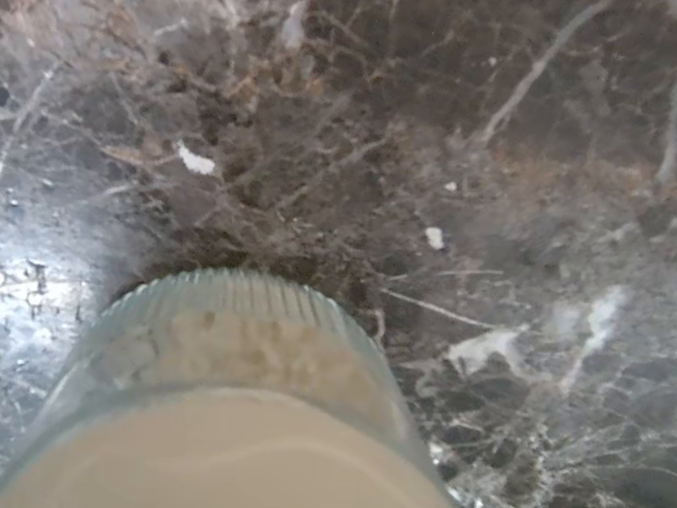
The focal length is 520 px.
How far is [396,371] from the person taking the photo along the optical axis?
0.136m

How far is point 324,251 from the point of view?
12.3cm

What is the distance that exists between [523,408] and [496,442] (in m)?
0.011

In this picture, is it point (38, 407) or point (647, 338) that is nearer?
point (38, 407)

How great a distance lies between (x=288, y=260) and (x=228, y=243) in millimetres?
15

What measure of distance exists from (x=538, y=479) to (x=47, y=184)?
14.4 centimetres

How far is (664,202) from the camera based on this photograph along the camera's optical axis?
136mm

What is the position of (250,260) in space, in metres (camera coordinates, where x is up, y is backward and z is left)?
(-0.002, -0.120, 0.021)

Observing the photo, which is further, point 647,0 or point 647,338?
point 647,338

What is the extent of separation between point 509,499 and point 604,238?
7.0cm

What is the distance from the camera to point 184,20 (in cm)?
10.3

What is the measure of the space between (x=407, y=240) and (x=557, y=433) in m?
0.065

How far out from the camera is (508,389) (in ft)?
0.469

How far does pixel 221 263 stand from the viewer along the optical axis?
0.119m

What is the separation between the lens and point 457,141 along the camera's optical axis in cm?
12.2

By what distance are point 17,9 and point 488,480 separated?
15.6 cm

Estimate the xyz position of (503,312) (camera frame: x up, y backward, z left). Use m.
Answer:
(-0.013, -0.136, -0.038)

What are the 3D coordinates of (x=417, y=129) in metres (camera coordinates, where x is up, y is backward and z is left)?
(0.025, -0.119, -0.016)

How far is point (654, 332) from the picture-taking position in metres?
0.146

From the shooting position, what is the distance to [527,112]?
0.403 feet

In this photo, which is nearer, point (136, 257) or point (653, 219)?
point (136, 257)
